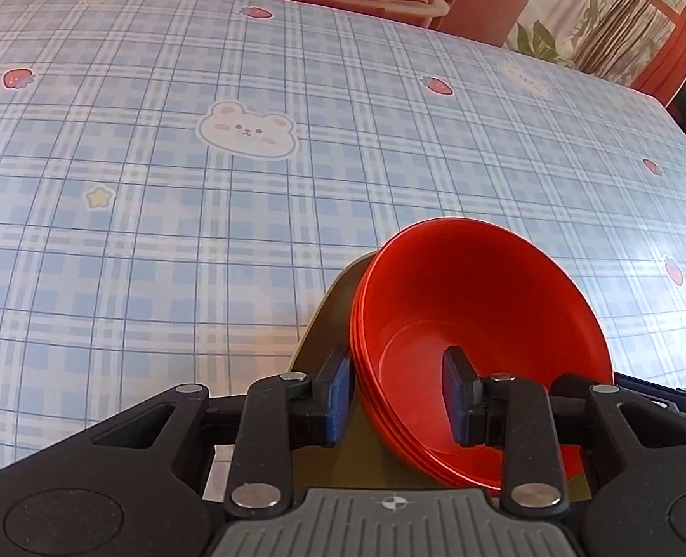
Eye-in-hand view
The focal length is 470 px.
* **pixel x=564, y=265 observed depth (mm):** 298
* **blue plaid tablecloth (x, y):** x=151, y=207
